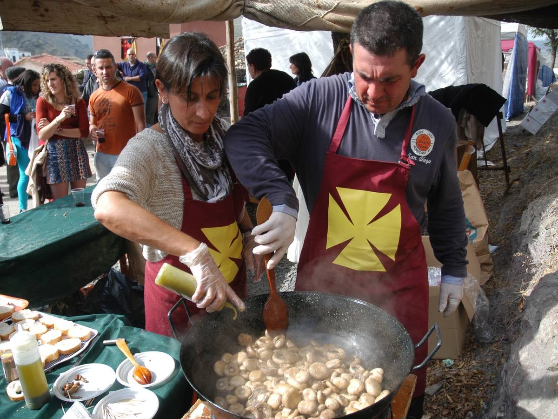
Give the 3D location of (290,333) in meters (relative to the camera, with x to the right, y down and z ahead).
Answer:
(0.05, 0.52, 1.79)

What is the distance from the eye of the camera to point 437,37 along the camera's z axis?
7.93 metres

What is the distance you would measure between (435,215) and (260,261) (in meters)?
0.88

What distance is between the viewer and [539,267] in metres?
3.54

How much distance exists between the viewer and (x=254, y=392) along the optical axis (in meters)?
1.44

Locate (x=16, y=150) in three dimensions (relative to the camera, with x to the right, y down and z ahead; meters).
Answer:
(-3.74, -0.84, 6.16)

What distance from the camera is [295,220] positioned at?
158 centimetres

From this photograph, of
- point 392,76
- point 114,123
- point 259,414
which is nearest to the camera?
point 259,414

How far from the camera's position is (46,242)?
3.02m

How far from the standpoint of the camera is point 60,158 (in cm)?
503

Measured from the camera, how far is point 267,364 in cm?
155

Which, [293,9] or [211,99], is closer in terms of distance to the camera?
[211,99]

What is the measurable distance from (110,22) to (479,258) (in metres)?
3.97

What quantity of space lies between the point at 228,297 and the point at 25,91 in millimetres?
6145

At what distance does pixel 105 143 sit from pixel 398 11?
448 centimetres

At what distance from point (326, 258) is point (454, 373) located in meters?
1.94

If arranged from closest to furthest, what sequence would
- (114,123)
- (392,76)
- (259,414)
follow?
(259,414)
(392,76)
(114,123)

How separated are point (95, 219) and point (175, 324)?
1.90 m

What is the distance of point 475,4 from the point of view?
3.24m

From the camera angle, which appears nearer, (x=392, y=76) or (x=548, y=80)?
(x=392, y=76)

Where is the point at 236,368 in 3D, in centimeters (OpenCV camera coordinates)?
(-15, 57, 154)

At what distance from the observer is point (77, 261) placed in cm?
330

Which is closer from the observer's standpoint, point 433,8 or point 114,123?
point 433,8
